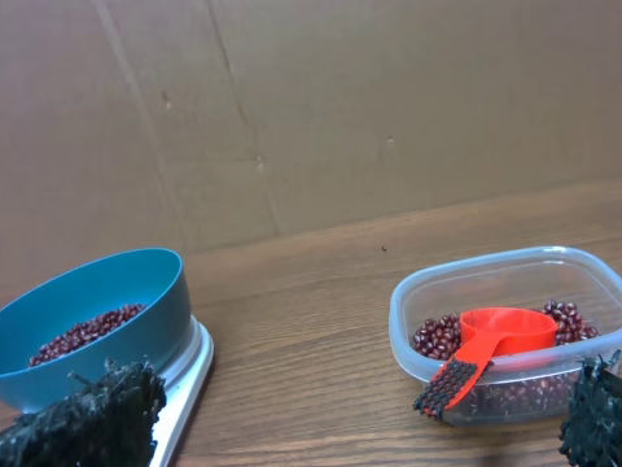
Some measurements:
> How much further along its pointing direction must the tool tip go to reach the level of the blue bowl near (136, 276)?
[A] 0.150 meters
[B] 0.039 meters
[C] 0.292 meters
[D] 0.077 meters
[C]
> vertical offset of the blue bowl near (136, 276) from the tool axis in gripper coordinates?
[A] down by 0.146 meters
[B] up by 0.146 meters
[A]
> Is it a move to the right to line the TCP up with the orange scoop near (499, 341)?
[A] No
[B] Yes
[B]
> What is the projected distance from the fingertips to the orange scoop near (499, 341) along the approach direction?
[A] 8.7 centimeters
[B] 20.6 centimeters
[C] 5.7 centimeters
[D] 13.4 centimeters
[D]
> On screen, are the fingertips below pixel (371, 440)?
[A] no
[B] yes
[A]
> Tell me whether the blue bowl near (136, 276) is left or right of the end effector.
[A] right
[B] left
[B]
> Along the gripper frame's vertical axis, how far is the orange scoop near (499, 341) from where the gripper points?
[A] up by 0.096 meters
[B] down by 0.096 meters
[B]
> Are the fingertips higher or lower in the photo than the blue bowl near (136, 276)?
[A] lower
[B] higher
[A]
